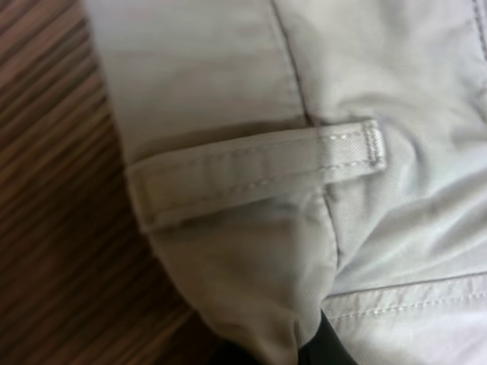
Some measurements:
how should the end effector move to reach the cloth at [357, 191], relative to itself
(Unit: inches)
right by 0.8, up by 1.1, forward by 0.5
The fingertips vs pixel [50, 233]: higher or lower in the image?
lower
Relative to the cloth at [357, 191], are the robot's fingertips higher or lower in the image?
lower
